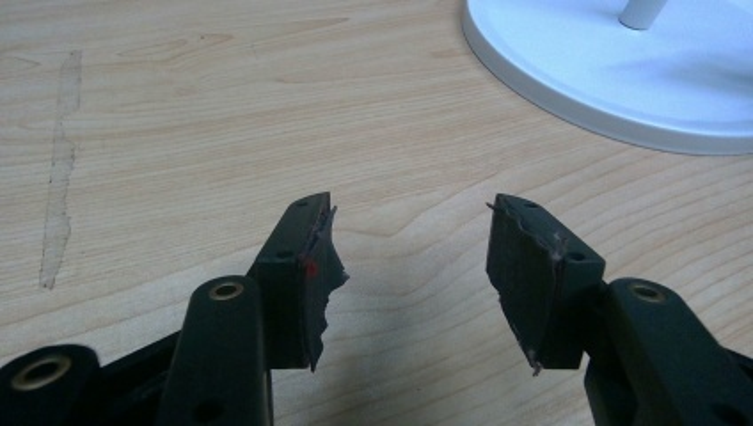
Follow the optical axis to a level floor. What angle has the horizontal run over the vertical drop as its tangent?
35 degrees
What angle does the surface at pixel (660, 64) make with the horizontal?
1 degree
